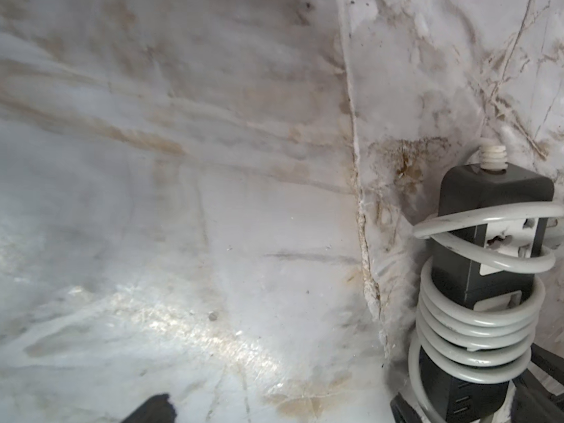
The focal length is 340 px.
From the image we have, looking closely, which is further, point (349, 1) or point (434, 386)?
point (434, 386)

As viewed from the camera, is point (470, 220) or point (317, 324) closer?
point (470, 220)

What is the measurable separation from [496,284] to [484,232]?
0.110 ft

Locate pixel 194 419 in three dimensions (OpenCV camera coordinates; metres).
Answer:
(-0.043, 0.101, 0.188)

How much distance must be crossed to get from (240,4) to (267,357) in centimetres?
16.3

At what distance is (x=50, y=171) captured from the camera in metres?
0.142

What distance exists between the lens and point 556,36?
0.211 meters

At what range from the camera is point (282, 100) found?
0.532 feet

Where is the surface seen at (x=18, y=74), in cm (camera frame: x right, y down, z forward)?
(-8.5, -4.3, 13.3)

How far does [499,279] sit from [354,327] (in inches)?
3.55

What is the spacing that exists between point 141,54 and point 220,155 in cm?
4.5

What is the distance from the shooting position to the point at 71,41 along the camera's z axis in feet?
0.443

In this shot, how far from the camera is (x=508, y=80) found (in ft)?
0.675

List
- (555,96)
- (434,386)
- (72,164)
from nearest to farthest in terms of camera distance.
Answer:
(72,164)
(434,386)
(555,96)

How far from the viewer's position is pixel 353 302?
0.206m

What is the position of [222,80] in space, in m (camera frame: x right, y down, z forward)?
(-0.023, -0.052, 0.152)

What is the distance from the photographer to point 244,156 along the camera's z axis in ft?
0.535

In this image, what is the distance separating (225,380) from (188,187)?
98 mm

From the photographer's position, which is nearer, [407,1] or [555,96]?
[407,1]

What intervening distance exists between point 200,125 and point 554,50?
0.802ft

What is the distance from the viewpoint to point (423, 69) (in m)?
0.183

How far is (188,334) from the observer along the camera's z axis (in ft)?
0.576

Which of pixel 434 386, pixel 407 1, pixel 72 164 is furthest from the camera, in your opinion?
pixel 434 386
